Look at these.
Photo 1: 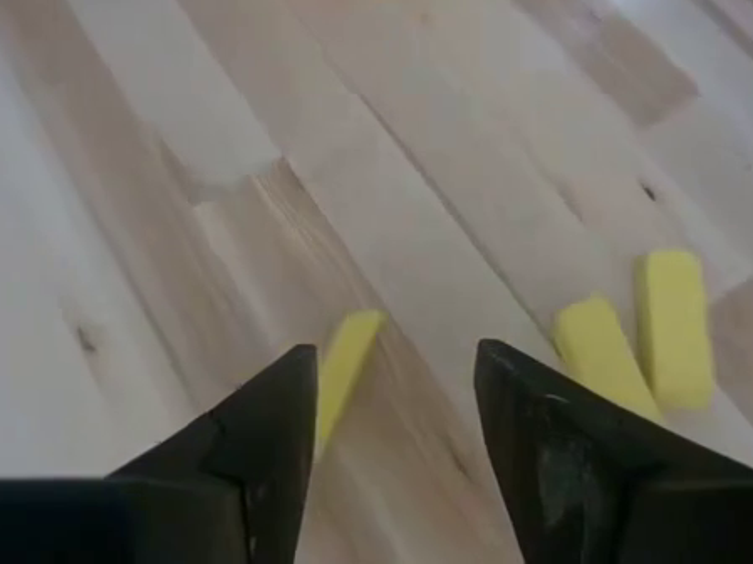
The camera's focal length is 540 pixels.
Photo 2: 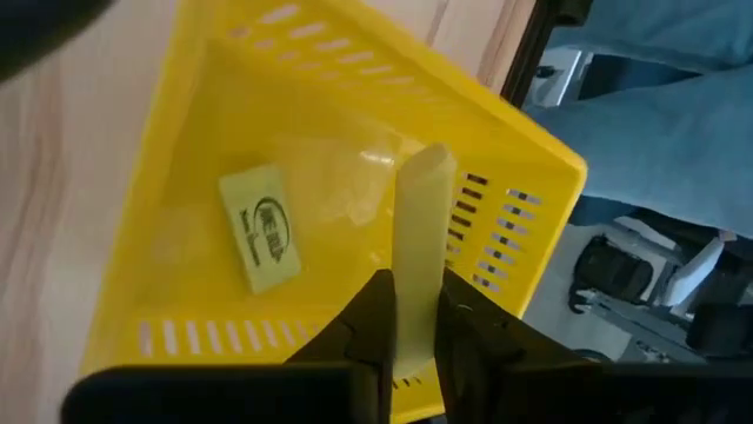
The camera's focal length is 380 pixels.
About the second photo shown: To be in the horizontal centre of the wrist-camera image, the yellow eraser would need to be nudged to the right.
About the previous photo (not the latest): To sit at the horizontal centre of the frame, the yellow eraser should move left.
